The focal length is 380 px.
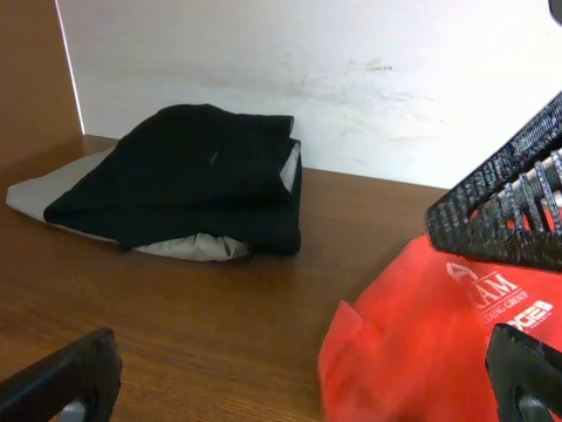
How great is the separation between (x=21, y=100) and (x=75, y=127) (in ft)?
0.357

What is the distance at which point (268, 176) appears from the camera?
0.441 meters

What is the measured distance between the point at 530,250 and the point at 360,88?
1.629 ft

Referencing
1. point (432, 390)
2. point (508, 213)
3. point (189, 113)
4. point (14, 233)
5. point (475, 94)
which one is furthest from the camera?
point (189, 113)

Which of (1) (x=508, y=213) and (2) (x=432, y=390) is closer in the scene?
(1) (x=508, y=213)

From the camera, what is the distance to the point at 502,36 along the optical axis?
47.6cm

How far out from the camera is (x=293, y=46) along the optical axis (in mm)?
556

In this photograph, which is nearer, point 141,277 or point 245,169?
point 141,277

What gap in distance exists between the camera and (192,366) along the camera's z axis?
29.3cm

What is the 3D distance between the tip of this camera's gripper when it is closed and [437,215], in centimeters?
6.6

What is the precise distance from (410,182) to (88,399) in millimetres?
581

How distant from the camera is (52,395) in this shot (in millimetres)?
74

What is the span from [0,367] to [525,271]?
0.491 meters

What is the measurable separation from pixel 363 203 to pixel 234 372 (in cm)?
32.0

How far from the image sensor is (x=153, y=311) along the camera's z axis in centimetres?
34.2

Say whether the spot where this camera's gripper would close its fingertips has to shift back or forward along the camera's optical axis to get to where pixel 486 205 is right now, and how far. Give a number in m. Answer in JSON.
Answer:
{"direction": "forward", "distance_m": 0.018}

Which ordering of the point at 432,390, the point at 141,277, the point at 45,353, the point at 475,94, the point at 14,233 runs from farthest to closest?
the point at 475,94 → the point at 14,233 → the point at 141,277 → the point at 45,353 → the point at 432,390

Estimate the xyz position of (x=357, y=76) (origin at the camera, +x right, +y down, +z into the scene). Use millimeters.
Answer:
(113, -196, 550)

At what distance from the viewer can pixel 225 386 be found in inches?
10.95

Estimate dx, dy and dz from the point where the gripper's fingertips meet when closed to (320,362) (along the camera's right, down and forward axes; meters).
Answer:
(0.025, 0.083, 0.196)

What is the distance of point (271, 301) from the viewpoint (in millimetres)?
356

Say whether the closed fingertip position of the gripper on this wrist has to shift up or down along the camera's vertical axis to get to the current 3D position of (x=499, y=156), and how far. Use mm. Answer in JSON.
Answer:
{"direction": "up", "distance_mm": 51}

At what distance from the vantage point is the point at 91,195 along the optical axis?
441 millimetres

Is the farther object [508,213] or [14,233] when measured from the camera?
[14,233]

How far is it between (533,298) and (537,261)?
330 mm

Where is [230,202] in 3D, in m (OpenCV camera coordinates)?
(-0.056, -0.010, 0.431)

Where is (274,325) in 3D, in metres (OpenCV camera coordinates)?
(-0.005, 0.099, 0.331)
